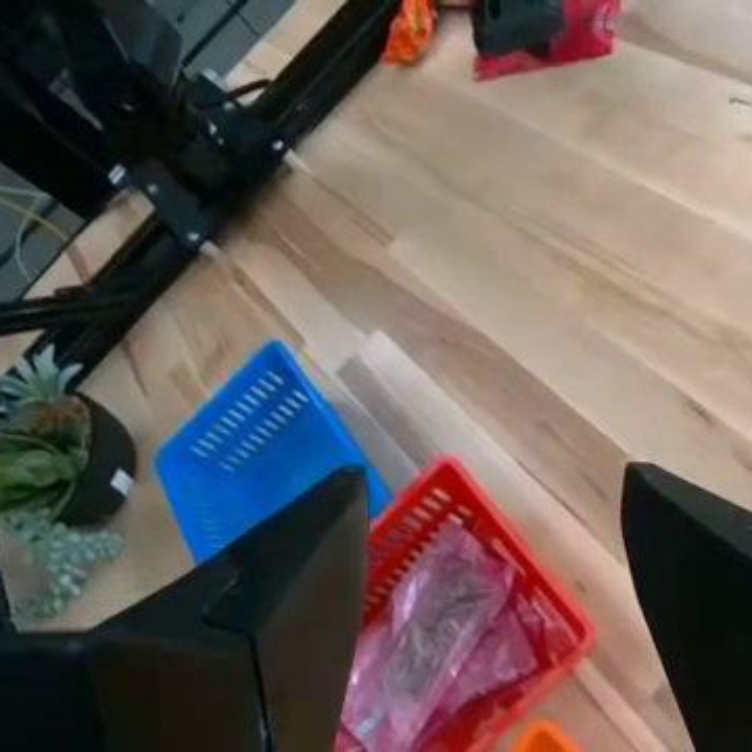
gripper-frame offset to the red basket at pixel (443, 498)?
[A] left 0.4 inches, down 4.9 inches, forward 8.3 inches
[B] left 0.4 inches, up 4.9 inches, forward 8.3 inches
Answer: [A] left 0.4 inches, down 4.9 inches, forward 8.3 inches
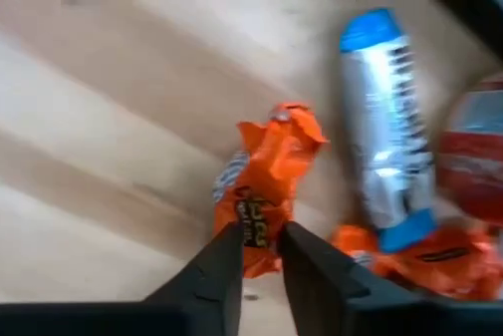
gripper-frame offset to the orange candy bag at pixel (255, 184)? In inches, please.
Answer: Left 0.2 inches, up 0.8 inches, back 0.1 inches
